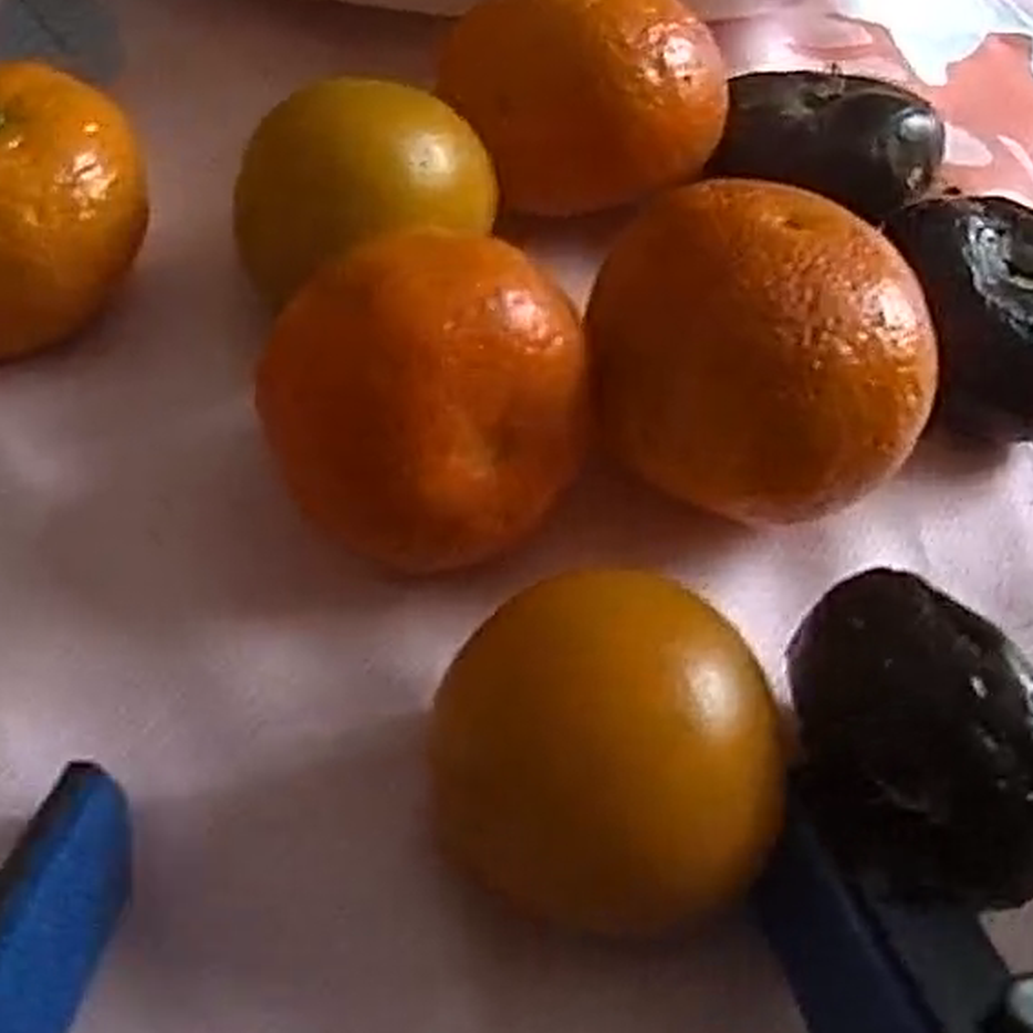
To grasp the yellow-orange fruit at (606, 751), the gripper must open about 3.4 cm.
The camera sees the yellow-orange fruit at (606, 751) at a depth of 9.7 cm.
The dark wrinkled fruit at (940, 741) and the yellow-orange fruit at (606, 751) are 3.1 cm apart.
